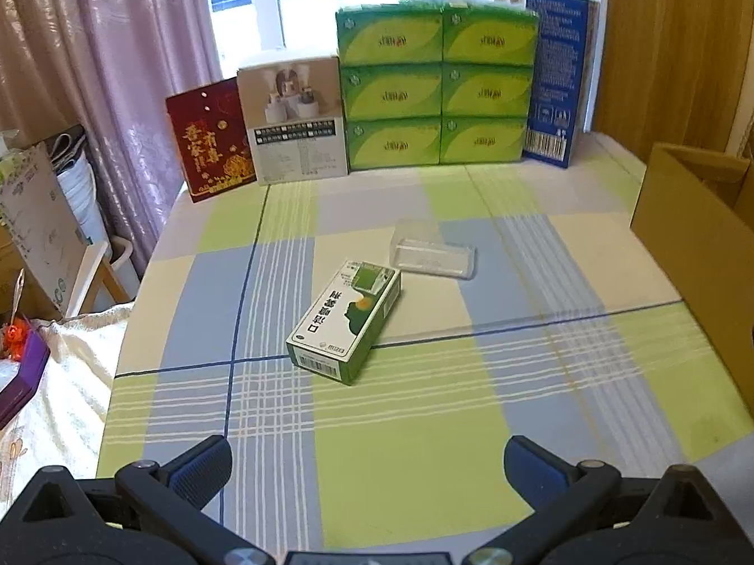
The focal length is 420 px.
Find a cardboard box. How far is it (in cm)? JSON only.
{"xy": [331, 341], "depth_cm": 33.1}
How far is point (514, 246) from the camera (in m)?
0.445
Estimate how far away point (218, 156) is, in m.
0.513
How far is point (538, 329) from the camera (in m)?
0.366
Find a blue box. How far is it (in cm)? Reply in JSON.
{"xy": [562, 70], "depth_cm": 45.7}
